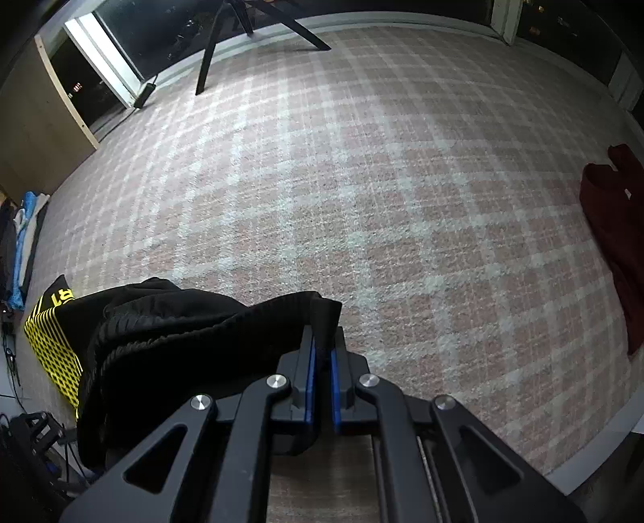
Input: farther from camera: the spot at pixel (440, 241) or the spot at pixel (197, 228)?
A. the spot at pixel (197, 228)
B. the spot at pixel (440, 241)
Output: A. the spot at pixel (197, 228)
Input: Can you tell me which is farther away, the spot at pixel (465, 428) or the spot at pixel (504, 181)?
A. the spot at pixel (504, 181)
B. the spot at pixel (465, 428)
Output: A. the spot at pixel (504, 181)
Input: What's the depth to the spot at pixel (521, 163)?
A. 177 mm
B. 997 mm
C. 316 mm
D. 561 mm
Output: A. 177 mm
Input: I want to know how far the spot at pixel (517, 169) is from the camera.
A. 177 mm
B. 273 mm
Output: A. 177 mm
